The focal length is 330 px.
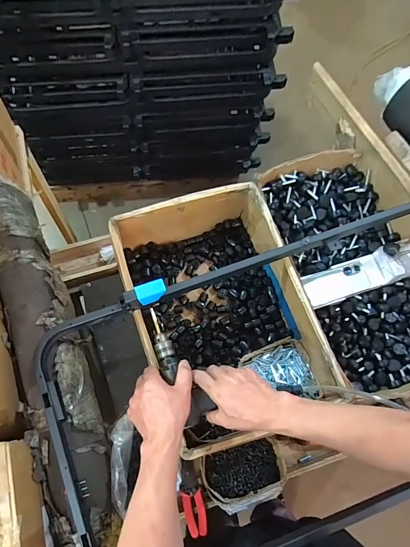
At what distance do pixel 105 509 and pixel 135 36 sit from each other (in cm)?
132.0

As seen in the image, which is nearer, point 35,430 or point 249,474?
point 35,430

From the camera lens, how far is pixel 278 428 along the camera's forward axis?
465mm

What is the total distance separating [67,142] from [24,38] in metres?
0.48

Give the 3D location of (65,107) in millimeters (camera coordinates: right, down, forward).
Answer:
(-524, -582, 1339)

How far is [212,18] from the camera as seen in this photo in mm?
1224

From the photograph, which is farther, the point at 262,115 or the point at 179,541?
the point at 262,115

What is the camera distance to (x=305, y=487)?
130.1cm

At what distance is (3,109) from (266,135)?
1032 mm

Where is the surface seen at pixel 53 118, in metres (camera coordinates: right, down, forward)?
(-0.596, -0.569, 1.394)

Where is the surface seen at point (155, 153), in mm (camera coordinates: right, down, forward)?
(-220, -480, 1548)

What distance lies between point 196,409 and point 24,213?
1.874ft

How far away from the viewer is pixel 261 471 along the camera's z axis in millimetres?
662

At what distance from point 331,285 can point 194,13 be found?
951 millimetres

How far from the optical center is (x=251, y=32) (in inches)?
52.27

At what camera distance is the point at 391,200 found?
2.954 feet

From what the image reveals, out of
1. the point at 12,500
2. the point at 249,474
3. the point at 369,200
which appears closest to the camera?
the point at 12,500

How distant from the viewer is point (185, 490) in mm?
664

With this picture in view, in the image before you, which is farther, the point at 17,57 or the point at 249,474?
the point at 17,57

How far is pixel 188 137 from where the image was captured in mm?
1586

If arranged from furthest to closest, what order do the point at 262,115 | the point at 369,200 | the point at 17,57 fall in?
1. the point at 262,115
2. the point at 17,57
3. the point at 369,200

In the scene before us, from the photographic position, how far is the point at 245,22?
1.26 meters

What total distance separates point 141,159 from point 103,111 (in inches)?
10.11
